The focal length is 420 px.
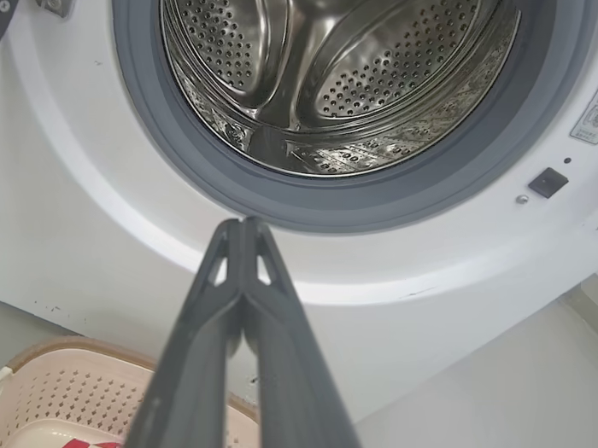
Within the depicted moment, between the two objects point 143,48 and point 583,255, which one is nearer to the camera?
point 143,48

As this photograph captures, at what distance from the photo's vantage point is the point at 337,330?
0.475 meters

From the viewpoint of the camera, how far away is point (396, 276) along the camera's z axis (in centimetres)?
44.1

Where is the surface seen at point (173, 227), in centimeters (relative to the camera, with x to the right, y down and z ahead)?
(-12.7, 0.4, 42.1)

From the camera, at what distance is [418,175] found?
1.319 ft

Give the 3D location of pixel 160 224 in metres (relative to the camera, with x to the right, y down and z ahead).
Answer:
(-0.141, 0.001, 0.419)

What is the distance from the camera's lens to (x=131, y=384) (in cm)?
44.1

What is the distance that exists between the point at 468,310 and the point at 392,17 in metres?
0.442

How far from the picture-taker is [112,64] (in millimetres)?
320

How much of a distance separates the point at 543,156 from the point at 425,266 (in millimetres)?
142

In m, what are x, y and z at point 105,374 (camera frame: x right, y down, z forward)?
(-0.202, 0.158, 0.428)

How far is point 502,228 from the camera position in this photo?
0.400m

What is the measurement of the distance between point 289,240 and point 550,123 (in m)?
0.238

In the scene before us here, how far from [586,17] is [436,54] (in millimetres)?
416

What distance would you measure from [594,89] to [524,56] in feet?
0.172

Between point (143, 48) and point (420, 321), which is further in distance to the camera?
point (420, 321)

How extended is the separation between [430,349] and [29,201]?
446 mm

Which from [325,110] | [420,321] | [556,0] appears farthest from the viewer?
[325,110]

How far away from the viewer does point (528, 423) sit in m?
0.961

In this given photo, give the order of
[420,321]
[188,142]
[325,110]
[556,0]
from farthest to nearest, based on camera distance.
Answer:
[325,110]
[420,321]
[188,142]
[556,0]

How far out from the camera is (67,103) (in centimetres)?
34.0

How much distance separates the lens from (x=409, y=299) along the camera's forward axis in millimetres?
436

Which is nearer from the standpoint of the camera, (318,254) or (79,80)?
(79,80)
